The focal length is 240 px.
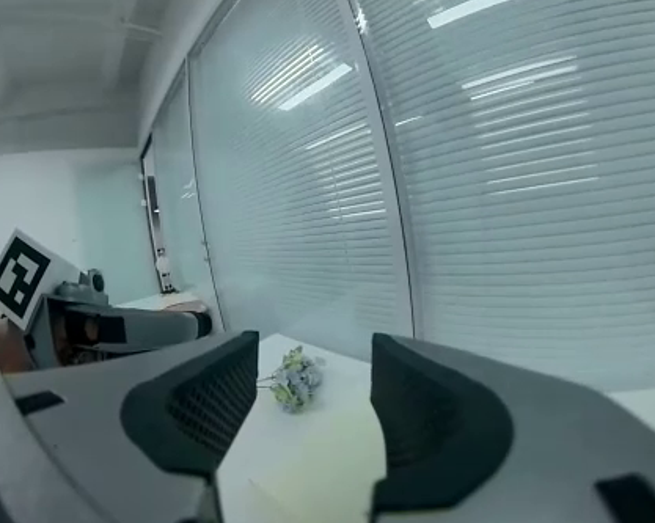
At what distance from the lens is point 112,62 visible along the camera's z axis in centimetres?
139.0

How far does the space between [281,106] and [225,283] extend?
86.9 cm

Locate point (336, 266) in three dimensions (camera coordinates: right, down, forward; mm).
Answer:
(26, 14, 656)

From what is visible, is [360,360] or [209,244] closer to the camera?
[360,360]

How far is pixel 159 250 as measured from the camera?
2514mm

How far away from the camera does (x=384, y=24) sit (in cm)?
37.6

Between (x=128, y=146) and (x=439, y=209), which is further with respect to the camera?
(x=128, y=146)

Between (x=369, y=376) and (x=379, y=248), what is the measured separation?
32.9 centimetres

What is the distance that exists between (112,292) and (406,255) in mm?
3152

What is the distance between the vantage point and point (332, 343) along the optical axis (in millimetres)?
743

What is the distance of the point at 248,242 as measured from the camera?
913 mm

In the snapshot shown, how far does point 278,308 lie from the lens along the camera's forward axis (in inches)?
34.70

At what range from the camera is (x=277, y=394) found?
19.83 inches

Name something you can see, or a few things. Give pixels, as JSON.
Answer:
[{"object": "folder", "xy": [313, 476]}]

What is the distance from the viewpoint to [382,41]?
397 mm

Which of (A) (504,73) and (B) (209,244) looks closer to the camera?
(A) (504,73)

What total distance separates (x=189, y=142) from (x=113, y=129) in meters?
2.194

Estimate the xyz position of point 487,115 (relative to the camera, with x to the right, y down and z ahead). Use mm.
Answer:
(298, -248, 336)
